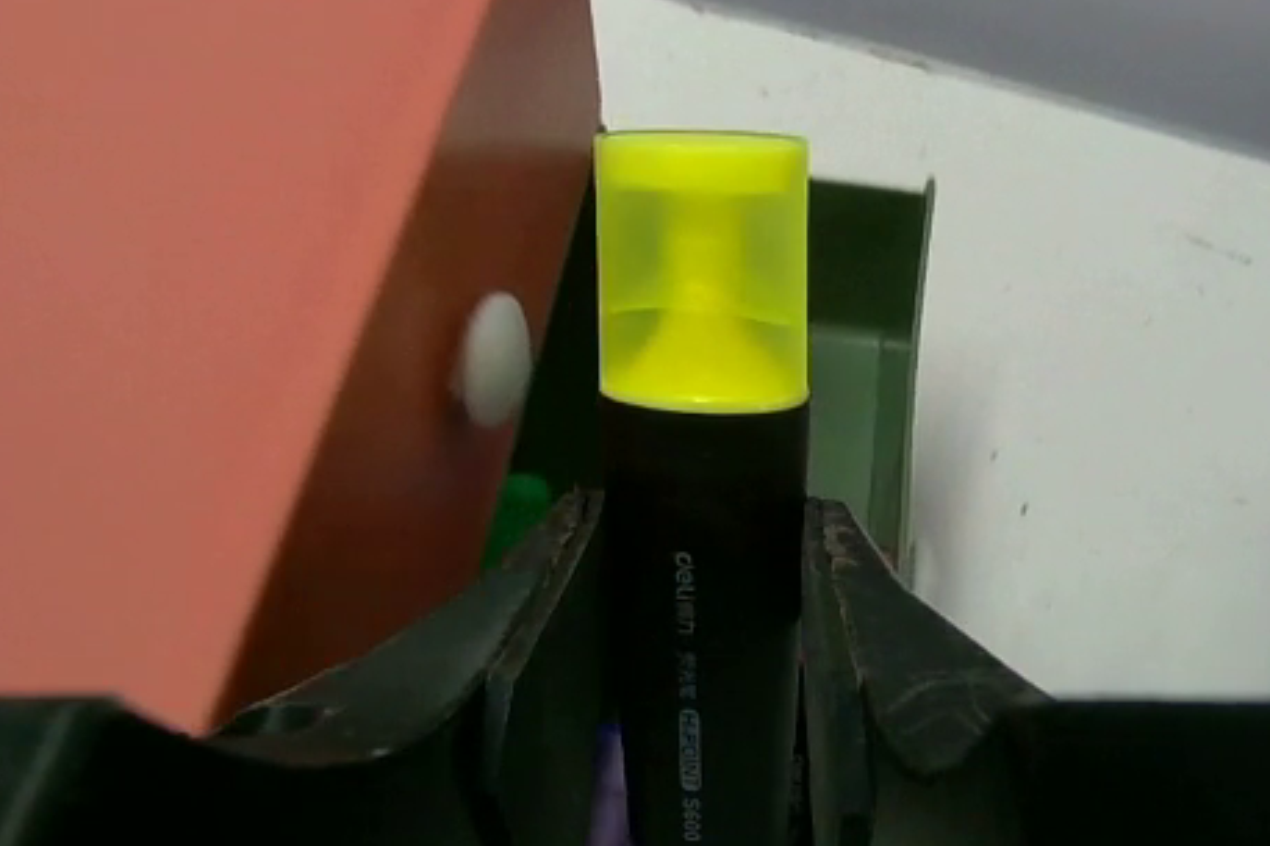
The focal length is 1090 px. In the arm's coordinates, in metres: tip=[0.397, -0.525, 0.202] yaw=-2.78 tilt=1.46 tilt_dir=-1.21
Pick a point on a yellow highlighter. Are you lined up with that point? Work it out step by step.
Yellow highlighter: pixel (697, 209)
Going straight down, the gripper lands at: (708, 523)
Error right in the picture ≈ -0.001 m
Error up in the picture ≈ 0.019 m
Picture right, in the arm's axes = (cos(yaw), sin(yaw)) = (cos(-2.78), sin(-2.78)) = (-0.935, -0.354)
Picture up, in the arm's axes = (-sin(yaw), cos(yaw)) = (0.354, -0.935)
Move = error right · picture right + error up · picture up = -0.001 · (-0.935, -0.354) + 0.019 · (0.354, -0.935) = (0.008, -0.017) m
Target = tip + move = (0.397, -0.525) + (0.008, -0.017) = (0.405, -0.542) m
Length of the move = √(0.008² + (-0.017)²) = 0.019 m
Lined up (within 0.02 m)? 0.019 < 0.02, so yes
